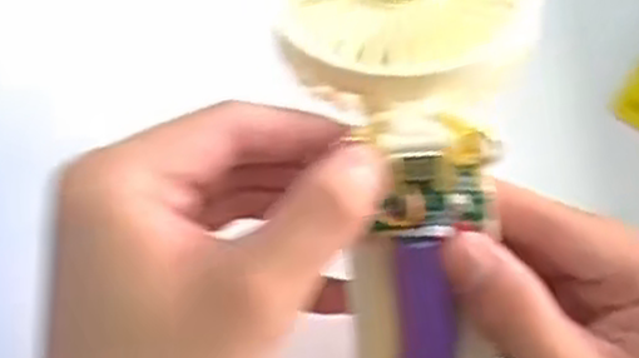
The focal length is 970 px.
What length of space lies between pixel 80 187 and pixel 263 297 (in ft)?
0.205

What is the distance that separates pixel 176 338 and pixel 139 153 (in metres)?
0.054

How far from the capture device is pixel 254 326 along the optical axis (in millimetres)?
255

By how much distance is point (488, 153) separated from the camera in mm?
292

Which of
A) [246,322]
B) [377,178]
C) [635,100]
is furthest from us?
[635,100]

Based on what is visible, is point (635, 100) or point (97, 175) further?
point (635, 100)

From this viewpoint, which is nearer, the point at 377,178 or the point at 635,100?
the point at 377,178

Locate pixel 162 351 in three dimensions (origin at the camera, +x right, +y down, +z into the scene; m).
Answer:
(-0.041, 0.045, 0.258)

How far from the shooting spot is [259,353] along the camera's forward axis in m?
0.257

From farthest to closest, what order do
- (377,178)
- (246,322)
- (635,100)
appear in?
(635,100)
(377,178)
(246,322)

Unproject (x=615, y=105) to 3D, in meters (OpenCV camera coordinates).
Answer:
(0.134, -0.033, 0.434)

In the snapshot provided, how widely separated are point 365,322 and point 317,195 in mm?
66

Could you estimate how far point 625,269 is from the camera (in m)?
0.295

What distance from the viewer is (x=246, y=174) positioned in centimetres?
30.4

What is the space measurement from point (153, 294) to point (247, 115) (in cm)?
6.3

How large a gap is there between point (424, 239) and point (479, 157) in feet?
0.099

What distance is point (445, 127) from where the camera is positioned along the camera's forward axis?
0.297 metres

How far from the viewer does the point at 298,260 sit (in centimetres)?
25.5

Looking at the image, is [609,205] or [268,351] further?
[609,205]

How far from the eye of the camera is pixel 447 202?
0.293 m

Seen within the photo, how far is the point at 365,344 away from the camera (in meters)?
0.312

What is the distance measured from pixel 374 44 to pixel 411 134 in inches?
2.27

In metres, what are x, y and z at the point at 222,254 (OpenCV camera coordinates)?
(-0.026, 0.020, 0.256)
